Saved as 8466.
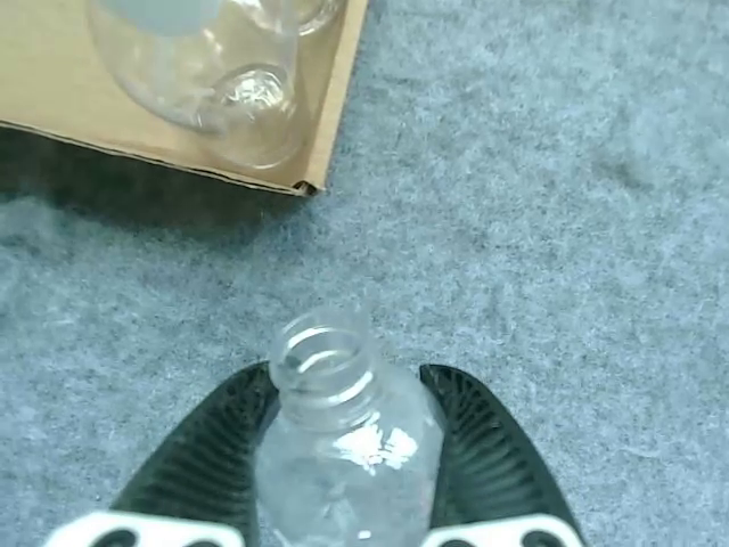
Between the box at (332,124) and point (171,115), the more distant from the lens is point (171,115).
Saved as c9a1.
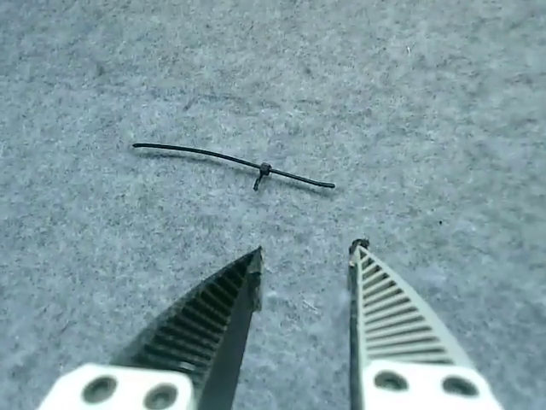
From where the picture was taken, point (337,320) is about 15.9 centimeters away.
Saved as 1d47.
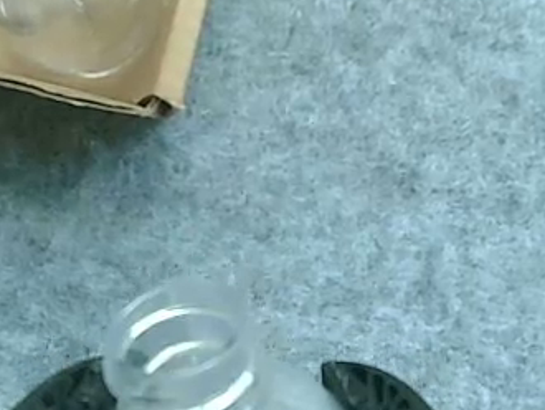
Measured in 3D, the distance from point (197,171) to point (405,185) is 5.6 centimeters.
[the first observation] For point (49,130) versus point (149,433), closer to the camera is point (49,130).
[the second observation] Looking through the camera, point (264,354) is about 16.1 centimeters away.
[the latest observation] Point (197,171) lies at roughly 19.4 centimeters from the camera.
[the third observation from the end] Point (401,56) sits 19.1 centimeters from the camera.
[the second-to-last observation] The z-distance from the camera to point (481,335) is 14.6 centimeters.
